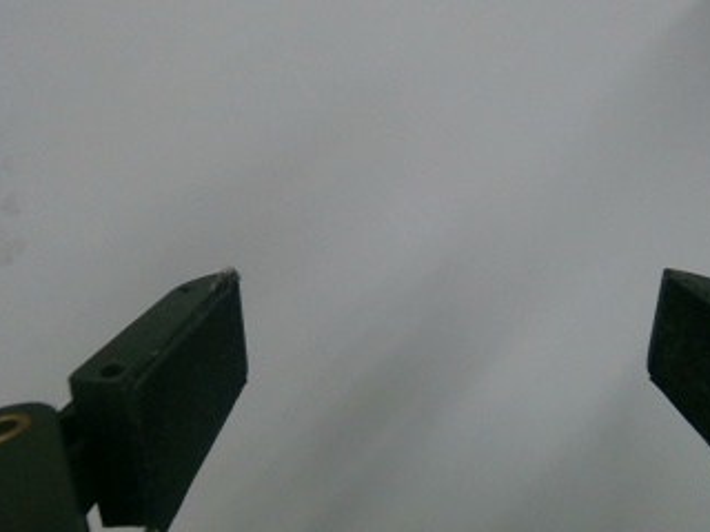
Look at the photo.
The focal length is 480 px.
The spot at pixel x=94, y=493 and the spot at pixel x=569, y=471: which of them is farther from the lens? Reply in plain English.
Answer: Of the two, the spot at pixel x=94, y=493 and the spot at pixel x=569, y=471, the farther is the spot at pixel x=569, y=471.
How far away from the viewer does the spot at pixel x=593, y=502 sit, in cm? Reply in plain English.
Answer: The camera sees the spot at pixel x=593, y=502 at a depth of 14.0 cm.
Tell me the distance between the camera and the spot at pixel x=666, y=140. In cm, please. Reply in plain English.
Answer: The z-distance from the camera to the spot at pixel x=666, y=140 is 19.2 cm.
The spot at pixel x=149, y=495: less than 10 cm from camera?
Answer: yes
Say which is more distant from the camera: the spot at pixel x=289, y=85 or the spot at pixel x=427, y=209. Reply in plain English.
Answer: Between the spot at pixel x=289, y=85 and the spot at pixel x=427, y=209, the greater distance from the camera belongs to the spot at pixel x=289, y=85.
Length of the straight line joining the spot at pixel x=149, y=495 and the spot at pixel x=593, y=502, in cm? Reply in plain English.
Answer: The straight-line distance between the spot at pixel x=149, y=495 and the spot at pixel x=593, y=502 is 12.9 cm.
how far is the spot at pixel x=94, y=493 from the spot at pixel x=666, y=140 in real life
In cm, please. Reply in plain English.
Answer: Measured point to point, the spot at pixel x=666, y=140 and the spot at pixel x=94, y=493 are 22.4 cm apart.
